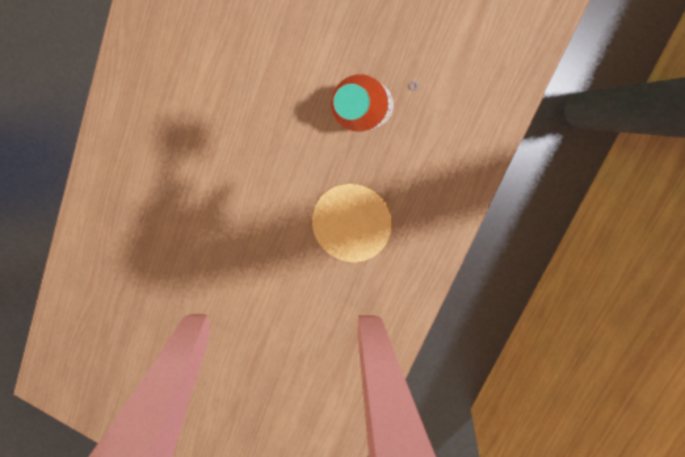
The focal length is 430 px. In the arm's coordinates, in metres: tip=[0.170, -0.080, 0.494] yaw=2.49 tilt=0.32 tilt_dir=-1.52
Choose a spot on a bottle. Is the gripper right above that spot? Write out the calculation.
Bottle: at (358, 103)
Going straight down, the gripper lands at: (389, 156)
Offset right in the picture ~ -0.017 m
Offset up in the picture ~ 0.062 m
Picture right, in the arm's axes = (cos(yaw), sin(yaw)) = (cos(2.49), sin(2.49)) = (-0.795, 0.606)
Picture up, in the arm's axes = (-sin(yaw), cos(yaw)) = (-0.606, -0.795)
Move = offset right * picture right + offset up * picture up = -0.017 * (-0.795, 0.606) + 0.062 * (-0.606, -0.795) = (-0.024, -0.060) m
Target = tip + move = (0.170, -0.080) + (-0.024, -0.060) = (0.146, -0.140) m
Distance to move = sqrt((-0.024)**2 + (-0.060)**2) = 0.065 m
Lined up (within 0.02 m)? 0.065 >= 0.02, so no
